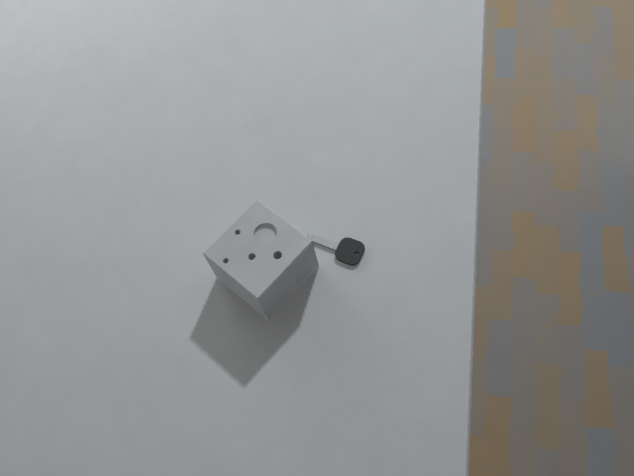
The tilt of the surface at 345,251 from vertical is 90°.
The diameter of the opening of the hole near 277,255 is 0.7 centimeters.
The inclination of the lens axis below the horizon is 62°.
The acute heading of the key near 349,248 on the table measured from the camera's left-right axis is 26°.
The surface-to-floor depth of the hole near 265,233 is 0.3 centimeters.
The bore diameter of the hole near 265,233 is 2.0 centimeters.
